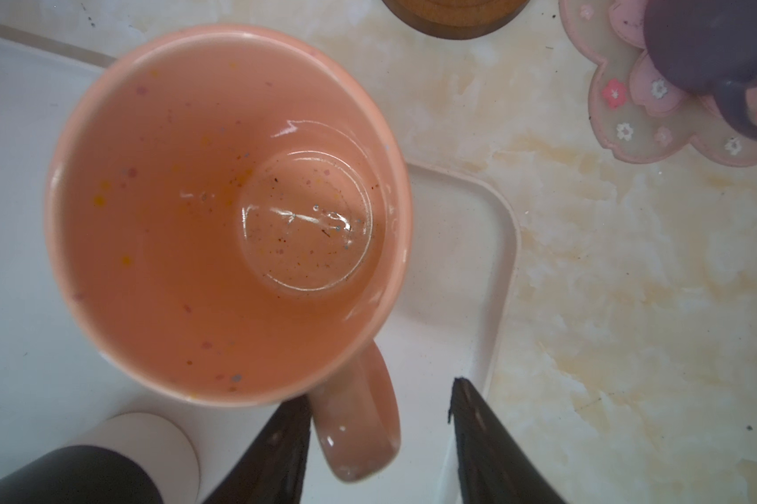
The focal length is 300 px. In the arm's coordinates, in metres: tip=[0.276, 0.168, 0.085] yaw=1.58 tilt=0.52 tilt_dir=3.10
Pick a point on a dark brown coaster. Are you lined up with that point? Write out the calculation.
Dark brown coaster: at (451, 6)
Where the gripper would land: (375, 334)
Offset right in the picture: about 0.041 m
Offset up in the picture: about 0.172 m
Picture right, in the arm's axes = (cos(yaw), sin(yaw)) = (cos(1.58), sin(1.58)) = (-0.009, 1.000)
Picture up, in the arm's axes = (-sin(yaw), cos(yaw)) = (-1.000, -0.009)
Move = offset right * picture right + offset up * picture up = 0.041 * (-0.009, 1.000) + 0.172 * (-1.000, -0.009) = (-0.172, 0.039) m
New position = tip + move = (0.276, 0.168) + (-0.172, 0.039) = (0.104, 0.207) m
Distance to move = sqrt((-0.172)^2 + 0.039^2) = 0.176 m
Lined up (within 0.02 m)? 0.176 >= 0.02, so no
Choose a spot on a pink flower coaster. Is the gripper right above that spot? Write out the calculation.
Pink flower coaster: at (646, 116)
Where the gripper would land: (375, 334)
Offset right in the picture: about 0.160 m
Offset up in the picture: about 0.120 m
Picture right, in the arm's axes = (cos(yaw), sin(yaw)) = (cos(1.58), sin(1.58)) = (-0.009, 1.000)
Picture up, in the arm's axes = (-sin(yaw), cos(yaw)) = (-1.000, -0.009)
Move = offset right * picture right + offset up * picture up = 0.160 * (-0.009, 1.000) + 0.120 * (-1.000, -0.009) = (-0.121, 0.159) m
New position = tip + move = (0.276, 0.168) + (-0.121, 0.159) = (0.155, 0.327) m
Distance to move = sqrt((-0.121)^2 + 0.159^2) = 0.200 m
Lined up (within 0.02 m)? 0.200 >= 0.02, so no
